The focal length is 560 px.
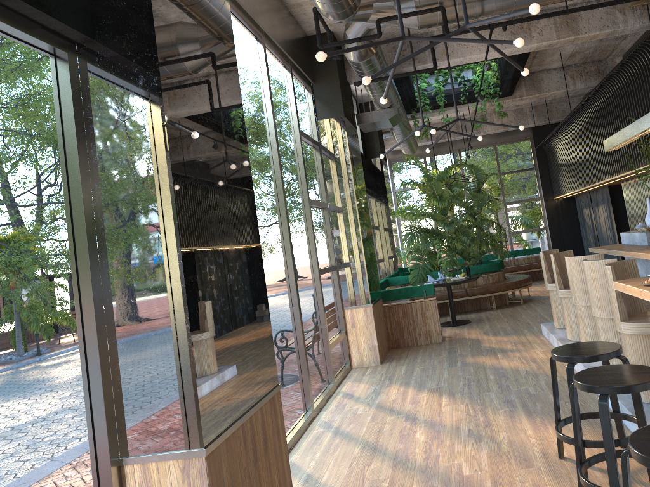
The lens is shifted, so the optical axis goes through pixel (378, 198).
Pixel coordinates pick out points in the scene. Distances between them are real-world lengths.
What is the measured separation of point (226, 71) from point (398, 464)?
9.32 ft

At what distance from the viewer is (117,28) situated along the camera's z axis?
8.30 ft

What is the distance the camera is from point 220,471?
246 centimetres

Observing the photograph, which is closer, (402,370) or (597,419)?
(597,419)

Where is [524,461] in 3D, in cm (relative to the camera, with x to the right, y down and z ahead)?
(94, 169, 362)

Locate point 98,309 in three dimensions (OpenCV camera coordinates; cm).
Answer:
(-120, 47, 241)

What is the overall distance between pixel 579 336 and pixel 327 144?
3.86 metres

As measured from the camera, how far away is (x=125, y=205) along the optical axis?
8.11 ft

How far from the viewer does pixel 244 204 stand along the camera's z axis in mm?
3265

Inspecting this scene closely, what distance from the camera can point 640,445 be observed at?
1.93m

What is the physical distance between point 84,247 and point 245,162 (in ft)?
3.84

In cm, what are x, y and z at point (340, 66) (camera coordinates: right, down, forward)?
(-53, -184, 783)

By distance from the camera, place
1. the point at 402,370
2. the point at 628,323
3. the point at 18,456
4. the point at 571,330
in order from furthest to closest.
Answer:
the point at 402,370, the point at 571,330, the point at 628,323, the point at 18,456

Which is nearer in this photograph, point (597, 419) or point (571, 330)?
point (597, 419)

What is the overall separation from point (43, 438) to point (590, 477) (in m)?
2.84

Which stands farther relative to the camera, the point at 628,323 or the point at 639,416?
the point at 628,323

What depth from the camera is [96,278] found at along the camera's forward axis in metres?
2.43

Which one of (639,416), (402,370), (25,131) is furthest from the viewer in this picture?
(402,370)

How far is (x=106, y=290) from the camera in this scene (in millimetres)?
2456

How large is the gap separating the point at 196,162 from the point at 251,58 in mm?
2833

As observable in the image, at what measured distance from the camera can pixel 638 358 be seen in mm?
3953

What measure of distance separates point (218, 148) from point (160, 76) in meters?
0.60

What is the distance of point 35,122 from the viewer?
90.3 inches
